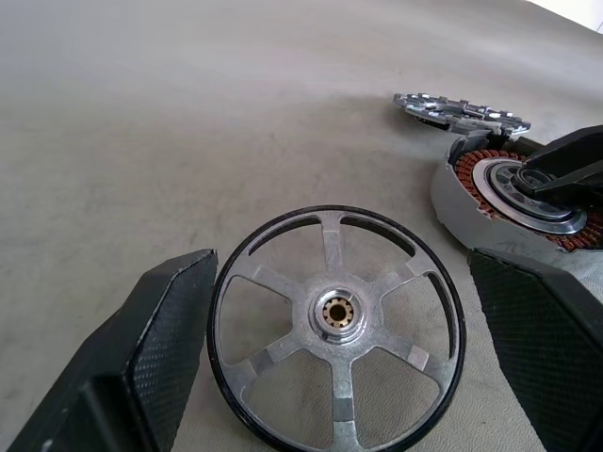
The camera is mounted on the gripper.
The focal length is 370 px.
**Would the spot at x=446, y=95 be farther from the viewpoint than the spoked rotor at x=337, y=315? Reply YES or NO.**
YES

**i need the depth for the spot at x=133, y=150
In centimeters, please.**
Somewhere near 19.8 cm.

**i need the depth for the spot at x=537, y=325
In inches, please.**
That's 2.9 in.

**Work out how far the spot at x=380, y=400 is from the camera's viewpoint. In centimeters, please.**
11.2 cm or so.

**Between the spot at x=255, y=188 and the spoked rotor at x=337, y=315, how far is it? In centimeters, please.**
roughly 9.5 cm

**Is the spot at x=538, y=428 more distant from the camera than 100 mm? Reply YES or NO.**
NO

